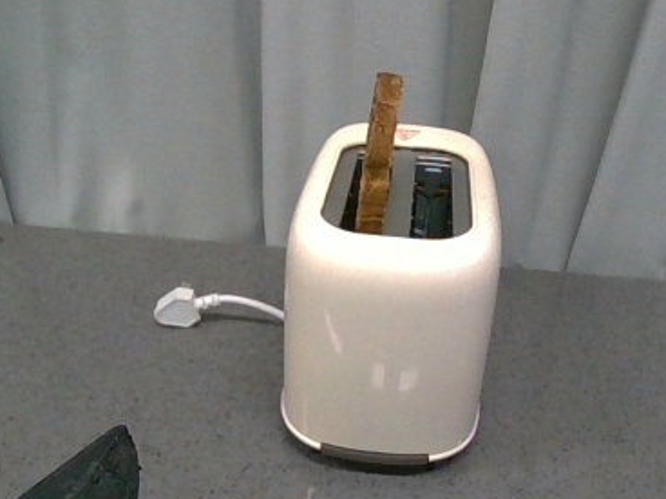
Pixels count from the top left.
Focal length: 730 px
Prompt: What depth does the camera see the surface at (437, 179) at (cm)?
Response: The camera sees the surface at (437, 179) at a depth of 51.6 cm.

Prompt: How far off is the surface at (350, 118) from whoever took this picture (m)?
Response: The range from the camera to the surface at (350, 118) is 0.677 m.

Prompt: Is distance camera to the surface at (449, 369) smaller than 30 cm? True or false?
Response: False

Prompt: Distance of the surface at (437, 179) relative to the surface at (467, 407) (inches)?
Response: A string stretched from the surface at (467, 407) to the surface at (437, 179) would measure 6.4 in.

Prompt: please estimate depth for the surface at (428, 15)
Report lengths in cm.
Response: The surface at (428, 15) is at a depth of 62.8 cm.

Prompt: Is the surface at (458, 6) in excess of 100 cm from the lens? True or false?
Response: False

